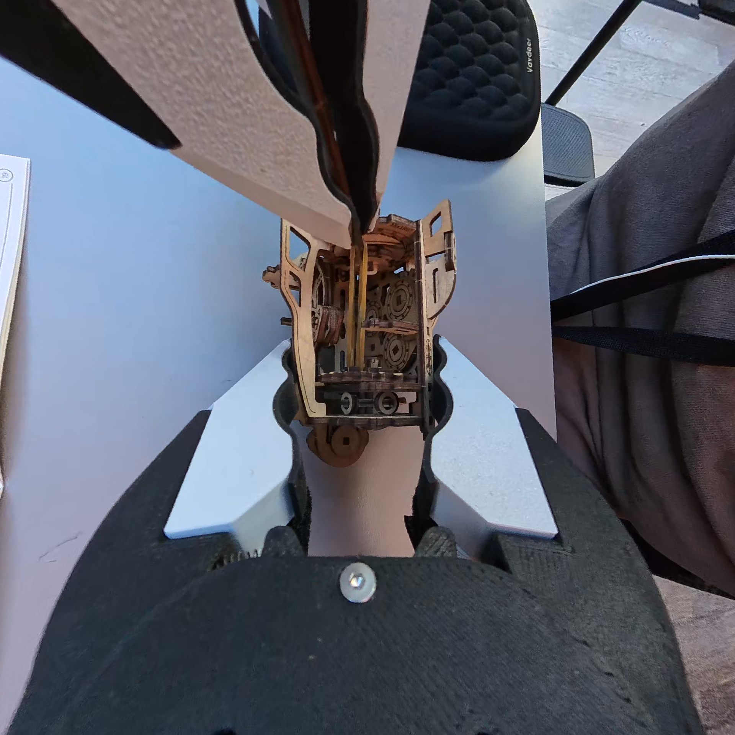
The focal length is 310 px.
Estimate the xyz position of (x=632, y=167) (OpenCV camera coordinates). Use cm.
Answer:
(17.7, -13.3, 20.5)

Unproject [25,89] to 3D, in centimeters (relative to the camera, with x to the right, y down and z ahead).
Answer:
(-16.6, -13.4, 14.9)

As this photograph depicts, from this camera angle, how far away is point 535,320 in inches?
8.43

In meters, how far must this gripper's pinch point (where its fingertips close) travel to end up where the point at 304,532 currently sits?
0.108

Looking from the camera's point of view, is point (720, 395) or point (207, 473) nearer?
point (207, 473)

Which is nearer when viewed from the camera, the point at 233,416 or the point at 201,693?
the point at 201,693

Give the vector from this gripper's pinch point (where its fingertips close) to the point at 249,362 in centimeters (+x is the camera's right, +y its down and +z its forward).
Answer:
(-6.3, 1.2, 1.3)

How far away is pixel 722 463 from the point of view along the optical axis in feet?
0.553

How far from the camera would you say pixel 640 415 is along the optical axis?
7.90 inches

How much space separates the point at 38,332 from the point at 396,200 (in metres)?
0.200

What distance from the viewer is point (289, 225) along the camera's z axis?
4.42 inches

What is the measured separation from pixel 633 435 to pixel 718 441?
4.3 cm

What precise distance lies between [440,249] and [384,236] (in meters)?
0.023

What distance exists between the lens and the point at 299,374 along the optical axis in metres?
0.112

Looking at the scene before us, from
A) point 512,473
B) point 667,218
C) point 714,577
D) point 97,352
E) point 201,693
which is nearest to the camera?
point 201,693

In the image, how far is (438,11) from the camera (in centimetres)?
19.1

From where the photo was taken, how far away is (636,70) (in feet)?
4.331

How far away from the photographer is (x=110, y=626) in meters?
0.049

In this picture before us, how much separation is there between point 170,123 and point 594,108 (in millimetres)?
1837

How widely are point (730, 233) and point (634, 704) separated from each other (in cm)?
20.6

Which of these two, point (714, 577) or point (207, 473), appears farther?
point (714, 577)

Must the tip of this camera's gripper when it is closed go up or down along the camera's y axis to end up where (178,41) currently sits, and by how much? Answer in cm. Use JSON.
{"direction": "up", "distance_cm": 3.1}

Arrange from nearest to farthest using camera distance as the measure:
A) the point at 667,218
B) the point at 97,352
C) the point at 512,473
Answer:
the point at 512,473 → the point at 97,352 → the point at 667,218

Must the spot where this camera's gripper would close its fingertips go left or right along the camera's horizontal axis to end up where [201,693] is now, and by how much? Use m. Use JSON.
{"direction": "left", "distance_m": 0.021}

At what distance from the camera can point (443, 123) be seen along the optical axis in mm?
187

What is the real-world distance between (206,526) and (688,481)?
0.270 meters

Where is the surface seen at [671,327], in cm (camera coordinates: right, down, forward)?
(17.7, -2.3, 17.9)
